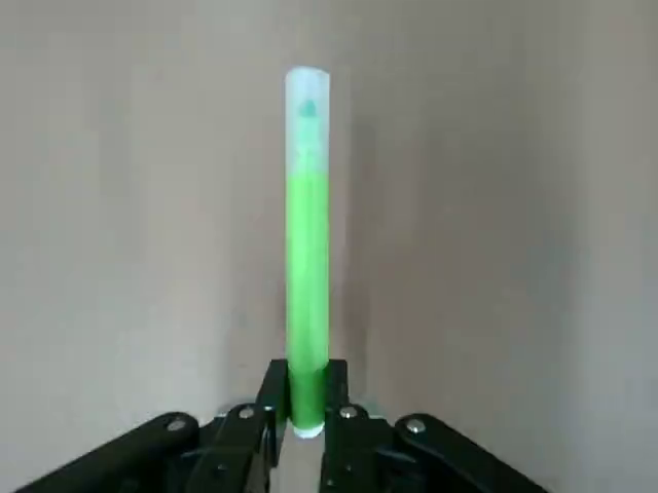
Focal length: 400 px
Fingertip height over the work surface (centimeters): 8.9
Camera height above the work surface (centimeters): 24.6
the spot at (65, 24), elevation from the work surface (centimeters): 0.0
